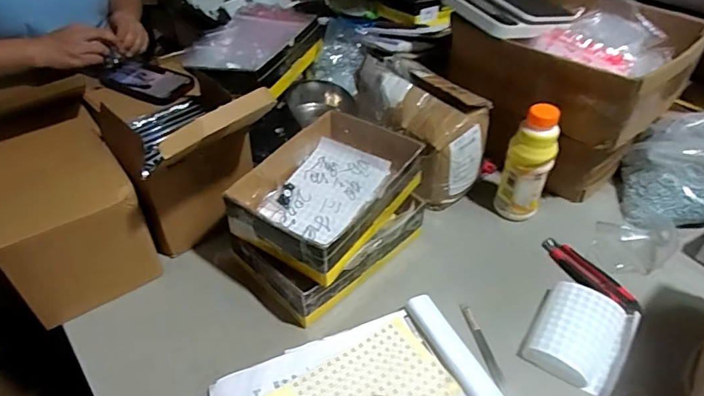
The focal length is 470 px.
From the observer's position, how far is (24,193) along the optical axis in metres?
0.560

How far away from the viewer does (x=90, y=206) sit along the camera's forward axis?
558 millimetres

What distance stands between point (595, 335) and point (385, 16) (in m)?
0.743

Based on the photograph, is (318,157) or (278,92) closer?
(318,157)

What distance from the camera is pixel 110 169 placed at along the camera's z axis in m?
0.607

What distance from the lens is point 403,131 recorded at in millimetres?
733

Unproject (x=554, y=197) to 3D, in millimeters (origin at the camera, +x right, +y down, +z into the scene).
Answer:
(343, -2, 826)

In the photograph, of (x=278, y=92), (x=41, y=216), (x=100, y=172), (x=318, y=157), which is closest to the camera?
(x=41, y=216)

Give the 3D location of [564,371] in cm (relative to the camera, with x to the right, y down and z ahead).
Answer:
(25.3, 20.8, 58.3)

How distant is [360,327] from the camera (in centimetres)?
62.7

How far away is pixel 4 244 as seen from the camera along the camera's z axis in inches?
20.02

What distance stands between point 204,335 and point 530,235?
0.520 m

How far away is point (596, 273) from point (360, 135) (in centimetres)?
39.2

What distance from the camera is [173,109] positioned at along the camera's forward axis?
71.5 cm

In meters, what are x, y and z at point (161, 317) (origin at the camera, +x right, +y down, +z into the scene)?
(-0.267, 0.167, 0.641)

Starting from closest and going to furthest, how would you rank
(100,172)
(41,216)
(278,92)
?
1. (41,216)
2. (100,172)
3. (278,92)

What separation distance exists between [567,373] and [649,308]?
0.172 m

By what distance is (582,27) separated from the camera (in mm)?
797

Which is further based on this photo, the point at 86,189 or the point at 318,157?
the point at 318,157

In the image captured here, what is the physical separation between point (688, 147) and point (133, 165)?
826 millimetres

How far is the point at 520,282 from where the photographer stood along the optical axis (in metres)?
0.698

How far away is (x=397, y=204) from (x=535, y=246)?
0.239 metres

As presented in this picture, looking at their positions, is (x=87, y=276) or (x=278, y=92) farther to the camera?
(x=278, y=92)
